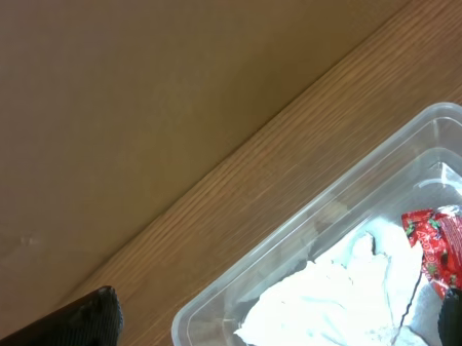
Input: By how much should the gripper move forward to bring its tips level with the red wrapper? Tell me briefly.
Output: The red wrapper is 7.6 inches ahead.
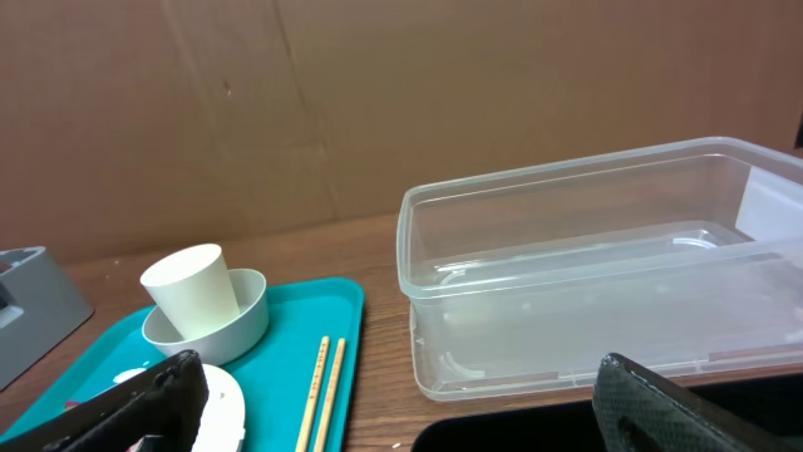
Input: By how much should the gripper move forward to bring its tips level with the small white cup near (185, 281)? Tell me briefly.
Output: The small white cup near (185, 281) is 9.5 inches ahead.
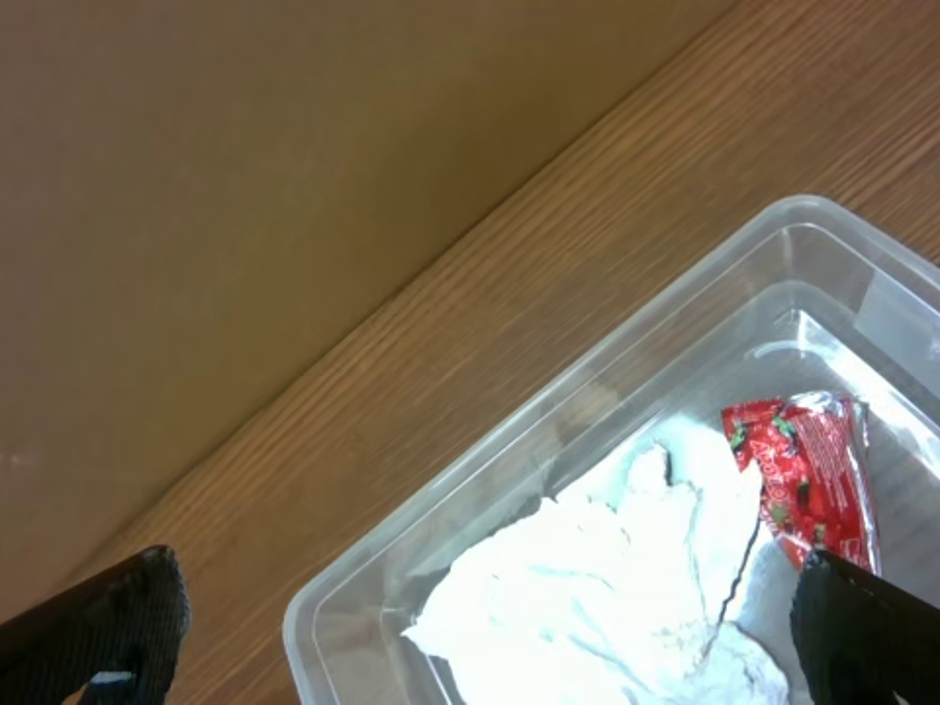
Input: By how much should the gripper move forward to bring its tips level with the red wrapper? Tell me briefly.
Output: The red wrapper is 7.6 inches ahead.
